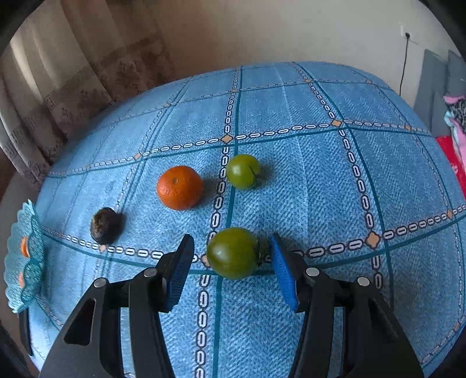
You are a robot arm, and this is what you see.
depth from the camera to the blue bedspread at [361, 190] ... 12.1 centimeters
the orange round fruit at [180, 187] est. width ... 3.8 centimeters
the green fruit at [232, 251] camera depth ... 9.9 centimeters
